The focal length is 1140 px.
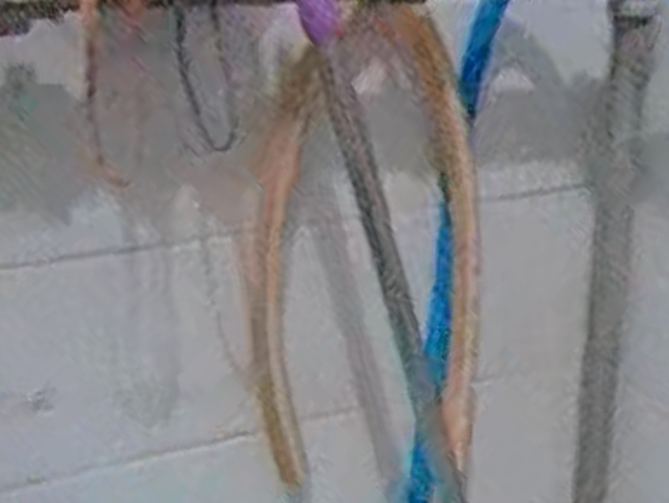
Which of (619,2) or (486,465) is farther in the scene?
(486,465)

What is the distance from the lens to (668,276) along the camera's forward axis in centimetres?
86.3

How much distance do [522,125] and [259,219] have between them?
0.205 m

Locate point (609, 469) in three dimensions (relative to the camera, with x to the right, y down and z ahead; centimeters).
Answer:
(22.4, 17.7, 91.1)

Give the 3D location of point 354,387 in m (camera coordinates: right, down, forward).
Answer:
(0.015, 0.103, 0.860)

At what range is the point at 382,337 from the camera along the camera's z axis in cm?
85.1

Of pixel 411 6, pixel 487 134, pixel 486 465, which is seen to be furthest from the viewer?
pixel 486 465

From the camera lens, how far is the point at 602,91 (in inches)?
32.53

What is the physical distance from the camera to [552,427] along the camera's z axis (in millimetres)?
915

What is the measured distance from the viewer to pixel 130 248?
2.480ft

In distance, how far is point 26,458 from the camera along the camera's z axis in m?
0.773

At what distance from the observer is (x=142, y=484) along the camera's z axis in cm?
82.4

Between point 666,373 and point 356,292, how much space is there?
257mm

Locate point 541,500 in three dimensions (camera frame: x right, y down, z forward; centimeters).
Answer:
(17.3, 20.7, 93.0)

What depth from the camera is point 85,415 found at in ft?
2.593

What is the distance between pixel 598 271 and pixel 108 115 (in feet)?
1.307

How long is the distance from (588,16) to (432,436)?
1.104 ft

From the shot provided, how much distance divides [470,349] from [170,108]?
307 millimetres

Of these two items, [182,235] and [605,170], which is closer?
[182,235]

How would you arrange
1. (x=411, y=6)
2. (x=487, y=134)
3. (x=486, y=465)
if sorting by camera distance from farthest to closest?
(x=486, y=465) > (x=487, y=134) > (x=411, y=6)

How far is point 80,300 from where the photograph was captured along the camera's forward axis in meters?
0.757

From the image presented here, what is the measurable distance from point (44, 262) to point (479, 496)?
0.404 m

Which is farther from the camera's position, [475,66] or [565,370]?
[565,370]
